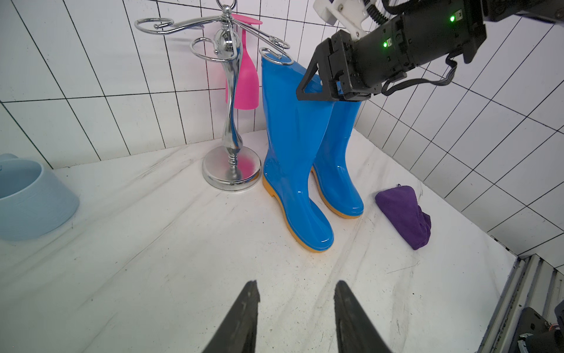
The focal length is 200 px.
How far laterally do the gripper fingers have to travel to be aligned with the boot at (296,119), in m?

right 0.014 metres

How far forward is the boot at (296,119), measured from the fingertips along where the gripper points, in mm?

279 millimetres

